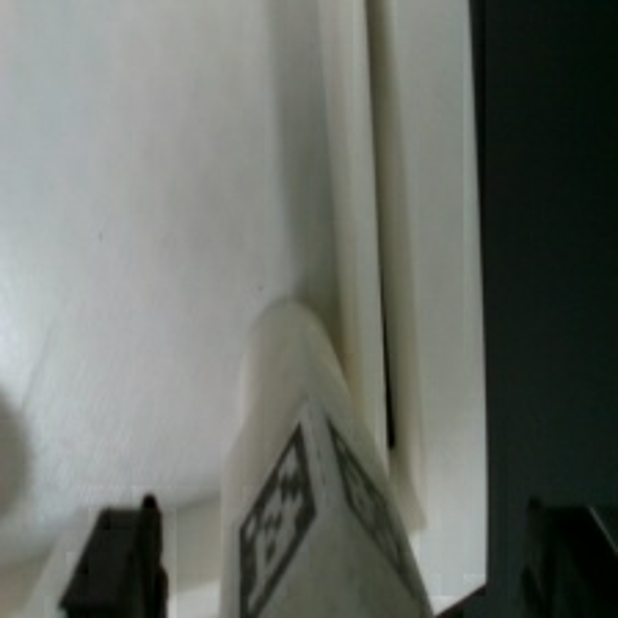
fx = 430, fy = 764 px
1. Find the distance between the spot at (244, 282) and the camera.
13.9 cm.
2. Find the distance between the spot at (343, 86) and the camera.
12.4 cm.
3. Find the distance between the spot at (464, 533) and the camera.
13.5 cm.
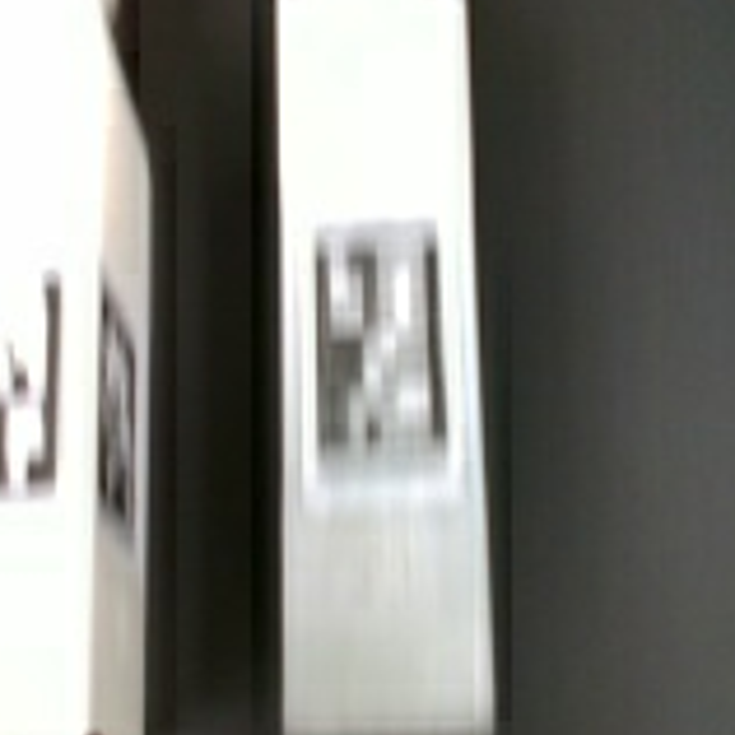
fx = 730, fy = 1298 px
4. Find the distance between the spot at (346, 648) and the camera.
10.3 cm.
5. Find the distance between the spot at (351, 379) and the camera.
11.0 cm.
6. Find the distance between the spot at (225, 220) and the camera.
14.7 cm.
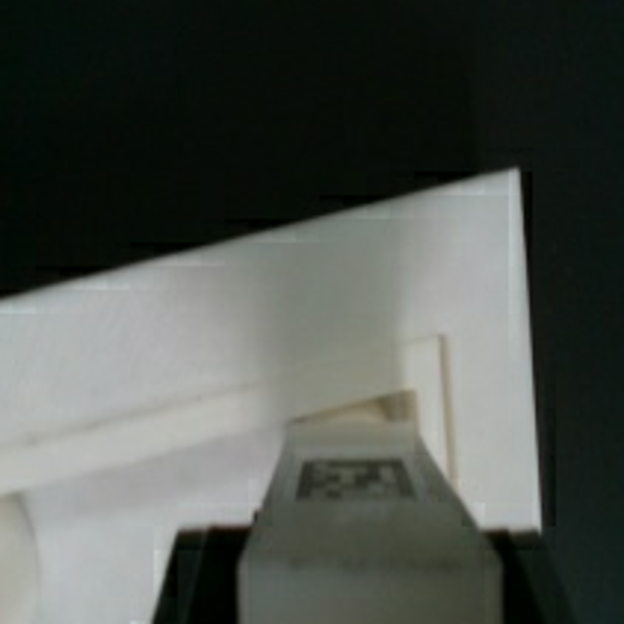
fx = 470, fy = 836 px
7. Find the distance between the spot at (442, 412) and the camera.
11.3 cm.
8. Find the distance between the spot at (498, 13) and the camera.
13.4 cm.
9. Find the distance between the spot at (72, 69) and the camera.
13.8 cm.
